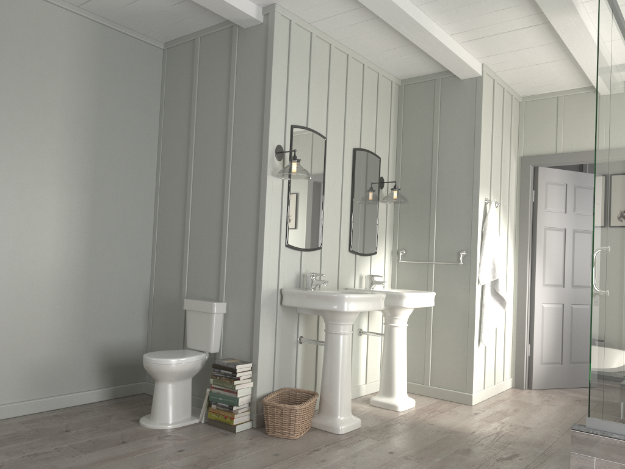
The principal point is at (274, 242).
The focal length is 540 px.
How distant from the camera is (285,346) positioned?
371 centimetres

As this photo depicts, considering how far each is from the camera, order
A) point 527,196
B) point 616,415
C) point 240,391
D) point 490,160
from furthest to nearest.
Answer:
point 527,196 > point 490,160 > point 240,391 > point 616,415

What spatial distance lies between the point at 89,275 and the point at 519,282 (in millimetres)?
3851

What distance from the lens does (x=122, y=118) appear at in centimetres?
405

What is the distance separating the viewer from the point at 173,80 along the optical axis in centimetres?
423

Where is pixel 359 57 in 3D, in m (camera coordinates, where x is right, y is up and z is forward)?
(0.68, 1.50, 4.36)

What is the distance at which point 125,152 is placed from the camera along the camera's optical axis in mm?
4074

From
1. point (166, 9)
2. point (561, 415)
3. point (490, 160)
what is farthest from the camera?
point (490, 160)

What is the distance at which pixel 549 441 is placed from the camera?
3.50m

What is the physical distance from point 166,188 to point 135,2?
4.37 ft

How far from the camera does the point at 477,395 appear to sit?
14.4 feet

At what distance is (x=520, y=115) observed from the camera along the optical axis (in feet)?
17.1

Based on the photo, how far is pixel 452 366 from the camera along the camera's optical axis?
4459 millimetres

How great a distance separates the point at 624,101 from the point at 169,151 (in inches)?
119

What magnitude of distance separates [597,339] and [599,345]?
0.9 inches

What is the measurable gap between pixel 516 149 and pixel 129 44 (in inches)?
143

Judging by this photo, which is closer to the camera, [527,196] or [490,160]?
[490,160]

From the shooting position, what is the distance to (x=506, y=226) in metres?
4.96

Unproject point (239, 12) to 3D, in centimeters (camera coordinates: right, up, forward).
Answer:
(-23, 150, 351)

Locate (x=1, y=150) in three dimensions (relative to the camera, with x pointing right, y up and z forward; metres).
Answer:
(-1.71, 0.58, 3.38)

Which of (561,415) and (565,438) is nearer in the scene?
(565,438)

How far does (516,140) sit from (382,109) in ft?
4.80

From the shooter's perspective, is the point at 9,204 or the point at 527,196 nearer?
the point at 9,204
